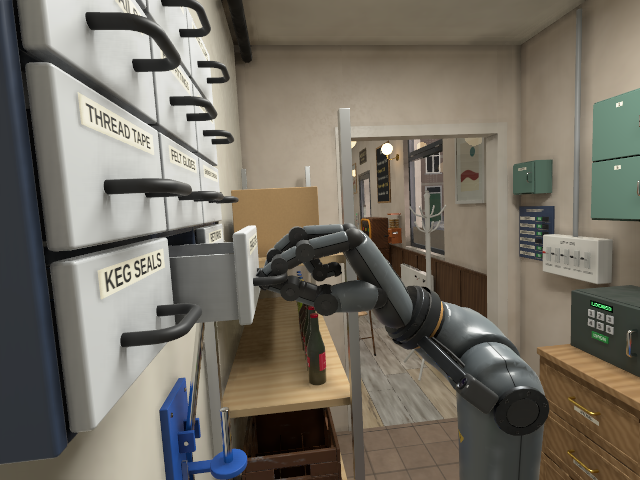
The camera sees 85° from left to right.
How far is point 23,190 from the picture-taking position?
12.8cm

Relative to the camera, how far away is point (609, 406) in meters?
1.368

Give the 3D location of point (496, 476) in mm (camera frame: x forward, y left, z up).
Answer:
(298, -150, -200)

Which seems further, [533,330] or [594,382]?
[533,330]

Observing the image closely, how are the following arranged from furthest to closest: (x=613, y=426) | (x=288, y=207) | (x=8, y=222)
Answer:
(x=613, y=426)
(x=288, y=207)
(x=8, y=222)

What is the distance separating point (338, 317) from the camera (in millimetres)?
2492

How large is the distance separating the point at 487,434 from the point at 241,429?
1538mm

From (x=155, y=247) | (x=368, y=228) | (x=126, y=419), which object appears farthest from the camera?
(x=368, y=228)

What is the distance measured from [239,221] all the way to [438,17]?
1.855 m

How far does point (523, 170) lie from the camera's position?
2.327 metres

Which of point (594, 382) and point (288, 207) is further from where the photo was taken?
point (594, 382)

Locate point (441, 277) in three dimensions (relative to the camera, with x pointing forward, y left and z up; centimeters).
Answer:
(390.7, -135.0, -41.7)

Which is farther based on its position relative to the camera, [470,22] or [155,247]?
[470,22]

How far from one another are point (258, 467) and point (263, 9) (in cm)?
208.0

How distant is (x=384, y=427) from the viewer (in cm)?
258.9

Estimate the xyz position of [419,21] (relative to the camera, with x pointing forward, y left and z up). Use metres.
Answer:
(2.079, -0.588, 1.292)

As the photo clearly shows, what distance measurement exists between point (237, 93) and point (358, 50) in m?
0.855

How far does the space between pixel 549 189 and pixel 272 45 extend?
6.608 ft

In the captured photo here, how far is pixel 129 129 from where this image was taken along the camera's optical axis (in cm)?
19.5

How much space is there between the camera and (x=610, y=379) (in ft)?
4.578

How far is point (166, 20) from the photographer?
28.1 cm

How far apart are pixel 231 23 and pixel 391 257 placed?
429.0 centimetres

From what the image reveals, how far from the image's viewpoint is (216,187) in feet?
1.509
